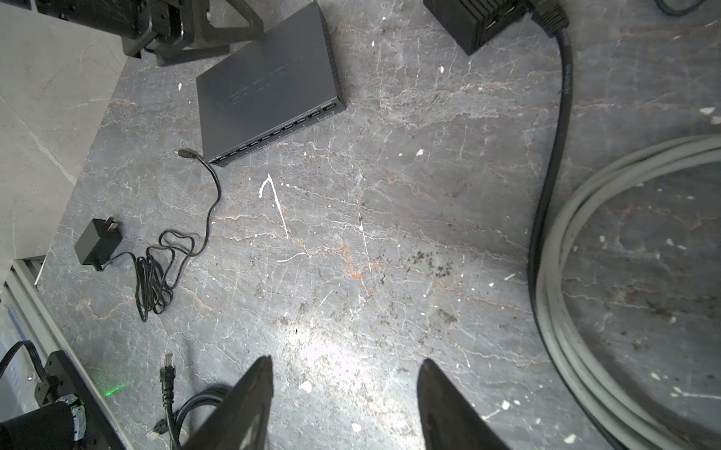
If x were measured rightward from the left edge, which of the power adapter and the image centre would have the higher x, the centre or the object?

The centre

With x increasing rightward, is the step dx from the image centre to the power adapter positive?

No

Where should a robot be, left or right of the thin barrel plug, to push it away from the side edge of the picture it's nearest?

Left

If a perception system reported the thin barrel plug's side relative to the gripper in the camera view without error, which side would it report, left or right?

Left

